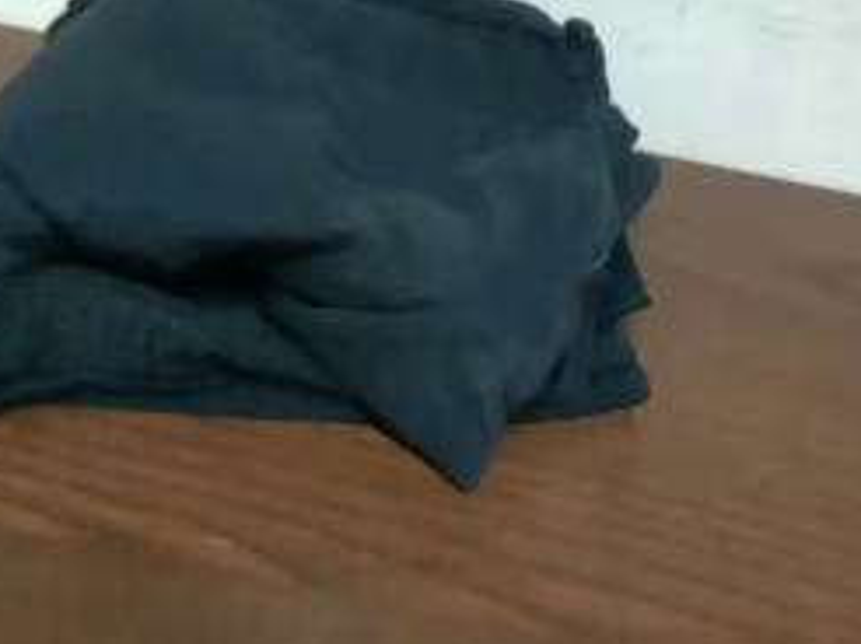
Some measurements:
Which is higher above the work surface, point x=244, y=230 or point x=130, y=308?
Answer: point x=244, y=230
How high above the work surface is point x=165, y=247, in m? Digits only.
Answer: 0.06
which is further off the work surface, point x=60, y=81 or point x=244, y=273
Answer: point x=60, y=81
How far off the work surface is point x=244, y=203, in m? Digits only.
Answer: 0.07
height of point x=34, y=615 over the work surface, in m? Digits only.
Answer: 0.00
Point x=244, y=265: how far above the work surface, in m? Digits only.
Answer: 0.05
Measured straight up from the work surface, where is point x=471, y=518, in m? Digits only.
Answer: 0.00
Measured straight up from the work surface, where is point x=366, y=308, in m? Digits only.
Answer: 0.05
